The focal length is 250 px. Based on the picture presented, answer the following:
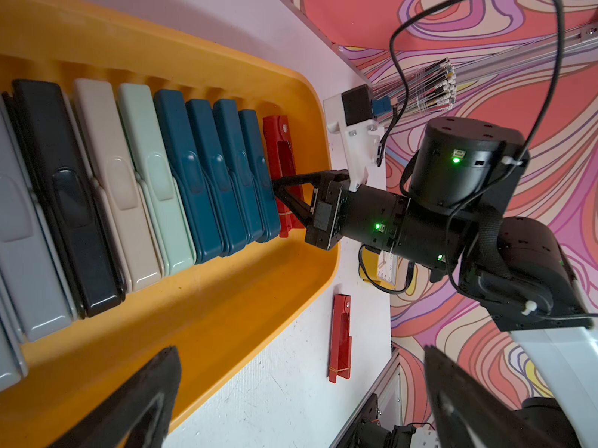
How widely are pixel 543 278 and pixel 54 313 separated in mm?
334

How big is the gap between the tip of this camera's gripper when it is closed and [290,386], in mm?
329

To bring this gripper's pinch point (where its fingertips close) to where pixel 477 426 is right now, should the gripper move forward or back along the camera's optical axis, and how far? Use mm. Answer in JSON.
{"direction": "back", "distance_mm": 28}

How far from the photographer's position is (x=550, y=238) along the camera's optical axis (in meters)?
0.210

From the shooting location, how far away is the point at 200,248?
0.220m

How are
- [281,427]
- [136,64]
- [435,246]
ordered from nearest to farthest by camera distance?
[136,64] < [435,246] < [281,427]

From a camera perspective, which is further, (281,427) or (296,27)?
(296,27)

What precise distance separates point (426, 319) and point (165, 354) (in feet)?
2.568

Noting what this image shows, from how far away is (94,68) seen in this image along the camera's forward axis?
173 millimetres

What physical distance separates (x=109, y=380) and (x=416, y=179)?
0.291 metres

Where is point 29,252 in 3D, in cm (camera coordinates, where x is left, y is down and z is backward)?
(15.4, 1.5, -14.2)

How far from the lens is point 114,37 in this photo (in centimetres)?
15.2

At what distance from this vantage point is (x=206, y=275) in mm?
263

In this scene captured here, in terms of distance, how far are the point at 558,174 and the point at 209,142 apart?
2.359ft

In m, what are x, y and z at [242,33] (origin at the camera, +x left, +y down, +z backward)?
(0.070, -0.223, -0.307)

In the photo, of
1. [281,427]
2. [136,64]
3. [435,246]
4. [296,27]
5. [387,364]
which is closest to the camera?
[136,64]

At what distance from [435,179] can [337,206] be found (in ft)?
0.271

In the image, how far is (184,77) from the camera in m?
0.216

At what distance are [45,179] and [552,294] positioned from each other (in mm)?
349

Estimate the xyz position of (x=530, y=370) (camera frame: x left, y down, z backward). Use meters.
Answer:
(-0.535, 0.317, -0.587)

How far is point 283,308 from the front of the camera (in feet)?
0.917

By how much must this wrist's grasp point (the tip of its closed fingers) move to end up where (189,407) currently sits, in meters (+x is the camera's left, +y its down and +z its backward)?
(0.076, 0.071, -0.080)

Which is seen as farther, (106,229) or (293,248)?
(293,248)

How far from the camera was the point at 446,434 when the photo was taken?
3.23 inches

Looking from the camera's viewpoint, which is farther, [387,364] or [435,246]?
[387,364]

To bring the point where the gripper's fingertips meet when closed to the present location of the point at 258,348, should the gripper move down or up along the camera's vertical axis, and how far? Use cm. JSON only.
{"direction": "down", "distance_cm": 5.7}

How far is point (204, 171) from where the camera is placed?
23.0 centimetres
